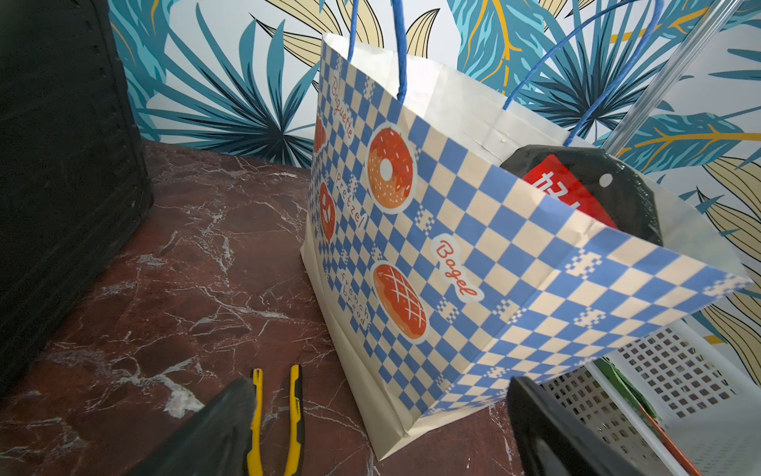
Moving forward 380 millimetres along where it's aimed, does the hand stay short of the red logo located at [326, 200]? No
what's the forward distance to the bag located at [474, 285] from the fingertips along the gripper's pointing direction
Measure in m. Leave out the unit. 0.049
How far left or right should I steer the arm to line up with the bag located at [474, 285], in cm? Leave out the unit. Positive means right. +4.8
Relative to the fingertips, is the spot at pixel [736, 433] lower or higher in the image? Lower
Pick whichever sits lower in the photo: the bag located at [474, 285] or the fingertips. The fingertips
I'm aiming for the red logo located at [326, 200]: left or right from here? left
